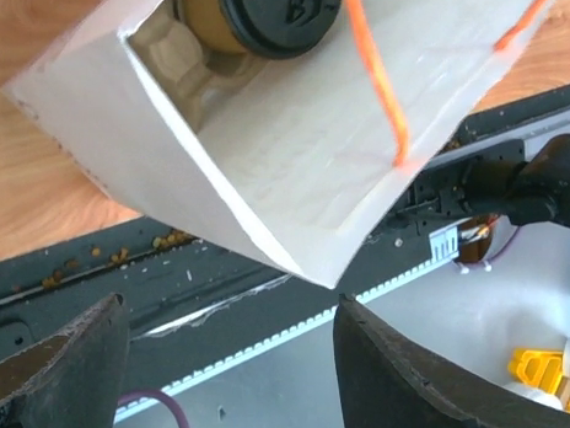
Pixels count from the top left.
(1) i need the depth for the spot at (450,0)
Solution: 29.7cm
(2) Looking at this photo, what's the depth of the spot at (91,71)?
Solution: 17.6cm
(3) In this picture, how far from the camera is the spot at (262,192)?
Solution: 26.8cm
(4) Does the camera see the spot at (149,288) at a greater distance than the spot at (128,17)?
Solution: Yep
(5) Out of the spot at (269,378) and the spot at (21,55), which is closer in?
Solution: The spot at (21,55)
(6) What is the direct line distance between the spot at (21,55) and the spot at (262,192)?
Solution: 21.9cm
